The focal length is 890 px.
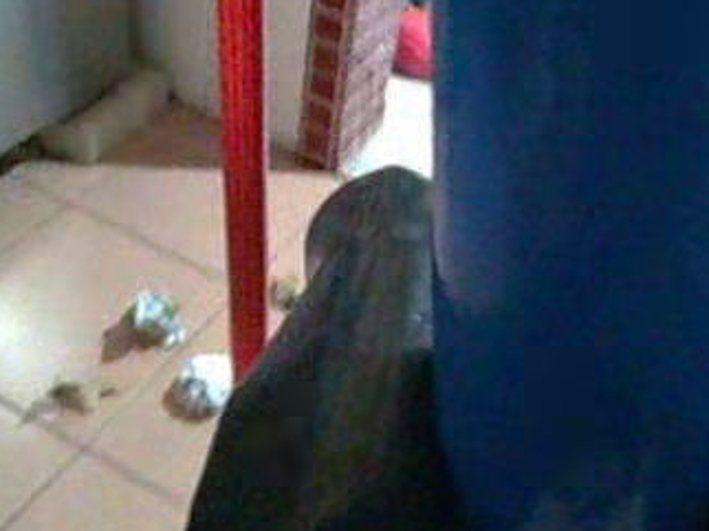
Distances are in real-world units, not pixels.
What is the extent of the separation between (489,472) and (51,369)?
41.68 inches

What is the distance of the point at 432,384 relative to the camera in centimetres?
6.3

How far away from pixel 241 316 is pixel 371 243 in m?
0.414

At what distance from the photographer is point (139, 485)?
972mm

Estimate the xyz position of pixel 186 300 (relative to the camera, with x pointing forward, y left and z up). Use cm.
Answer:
(114.1, 20.5, -4.0)

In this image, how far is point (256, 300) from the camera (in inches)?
18.77

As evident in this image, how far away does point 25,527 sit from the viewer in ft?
3.074

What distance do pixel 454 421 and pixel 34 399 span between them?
3.398 ft

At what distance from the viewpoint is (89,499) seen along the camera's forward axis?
96.0cm

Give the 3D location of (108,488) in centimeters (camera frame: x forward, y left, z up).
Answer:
(96.7, 24.5, -22.2)

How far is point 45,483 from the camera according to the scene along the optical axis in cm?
96.7

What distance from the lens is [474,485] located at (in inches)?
2.45

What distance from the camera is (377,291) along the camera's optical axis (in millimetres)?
69

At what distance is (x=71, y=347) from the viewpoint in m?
1.080

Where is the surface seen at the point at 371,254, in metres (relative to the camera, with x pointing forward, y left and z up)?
(0.073, -0.001, 0.001)
